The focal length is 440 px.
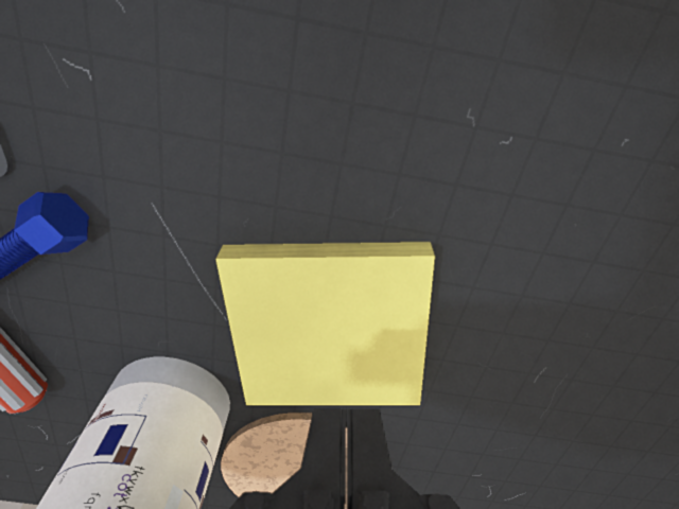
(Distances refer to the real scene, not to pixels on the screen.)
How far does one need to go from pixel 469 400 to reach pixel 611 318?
0.236ft

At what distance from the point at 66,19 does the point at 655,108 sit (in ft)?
0.592

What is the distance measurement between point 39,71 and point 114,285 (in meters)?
0.081

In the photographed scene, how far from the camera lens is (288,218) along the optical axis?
0.160m

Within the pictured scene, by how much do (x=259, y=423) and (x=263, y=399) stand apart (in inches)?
1.10

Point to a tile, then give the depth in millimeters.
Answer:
(329, 320), 172 millimeters

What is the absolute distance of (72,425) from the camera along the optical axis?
22.6 cm

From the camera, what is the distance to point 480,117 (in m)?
0.140

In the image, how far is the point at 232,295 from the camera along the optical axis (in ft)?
0.547

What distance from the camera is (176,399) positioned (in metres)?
0.182

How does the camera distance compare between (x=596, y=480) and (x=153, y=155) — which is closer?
(x=153, y=155)

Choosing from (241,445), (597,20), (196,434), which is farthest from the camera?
(241,445)

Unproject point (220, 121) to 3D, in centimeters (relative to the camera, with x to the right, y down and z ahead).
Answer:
(-3.9, -4.3, 14.2)

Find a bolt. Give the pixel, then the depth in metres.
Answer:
(42, 230), 0.144 metres

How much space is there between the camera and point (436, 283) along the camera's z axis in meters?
0.174

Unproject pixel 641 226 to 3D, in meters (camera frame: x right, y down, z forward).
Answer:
(0.109, -0.010, 0.158)

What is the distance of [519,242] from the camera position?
163mm

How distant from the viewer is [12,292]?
181mm

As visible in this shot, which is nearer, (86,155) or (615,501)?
(86,155)
